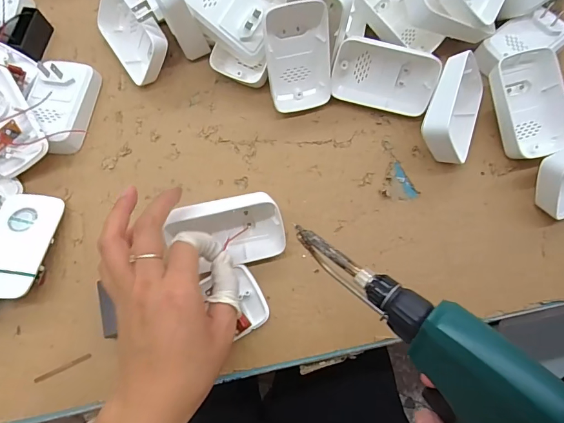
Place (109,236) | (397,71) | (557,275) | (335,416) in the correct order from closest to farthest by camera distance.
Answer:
1. (109,236)
2. (557,275)
3. (397,71)
4. (335,416)

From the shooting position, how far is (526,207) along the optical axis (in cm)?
36.6

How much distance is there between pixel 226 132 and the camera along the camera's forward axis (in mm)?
398

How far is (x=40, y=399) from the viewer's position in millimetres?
326

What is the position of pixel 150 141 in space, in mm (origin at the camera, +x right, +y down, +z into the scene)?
(-131, -70, 396)

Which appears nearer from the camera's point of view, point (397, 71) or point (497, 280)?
point (497, 280)

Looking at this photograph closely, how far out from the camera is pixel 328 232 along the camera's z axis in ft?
1.200

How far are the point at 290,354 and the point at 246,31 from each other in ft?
0.963

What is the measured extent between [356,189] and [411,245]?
0.071 metres

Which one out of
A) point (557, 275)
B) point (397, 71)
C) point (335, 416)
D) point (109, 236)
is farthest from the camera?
point (335, 416)

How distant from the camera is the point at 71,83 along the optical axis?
0.387m

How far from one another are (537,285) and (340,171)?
197mm

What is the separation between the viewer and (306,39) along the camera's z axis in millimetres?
375

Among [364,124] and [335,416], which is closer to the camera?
[364,124]

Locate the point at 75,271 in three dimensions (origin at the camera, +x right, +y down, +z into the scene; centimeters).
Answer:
(-18.5, 5.4, 35.6)

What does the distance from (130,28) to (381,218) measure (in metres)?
0.335

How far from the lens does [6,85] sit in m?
0.369

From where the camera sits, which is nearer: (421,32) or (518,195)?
(518,195)

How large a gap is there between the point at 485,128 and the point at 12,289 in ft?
1.473

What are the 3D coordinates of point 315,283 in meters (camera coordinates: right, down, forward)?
(0.029, 0.063, 0.347)

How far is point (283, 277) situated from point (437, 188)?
6.64 inches

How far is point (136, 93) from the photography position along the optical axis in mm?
413

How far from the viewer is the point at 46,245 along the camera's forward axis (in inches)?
13.69
